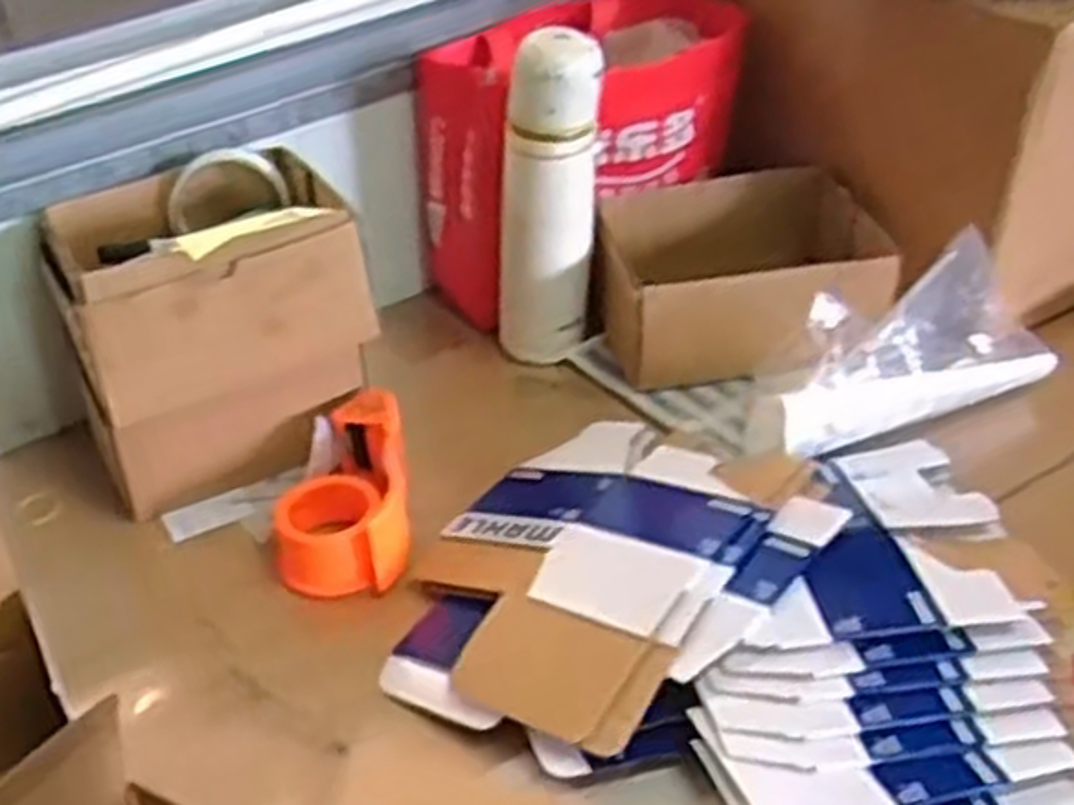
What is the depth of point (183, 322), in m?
0.822
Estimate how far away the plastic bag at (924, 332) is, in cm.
84.1
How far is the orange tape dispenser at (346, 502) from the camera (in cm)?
85.0
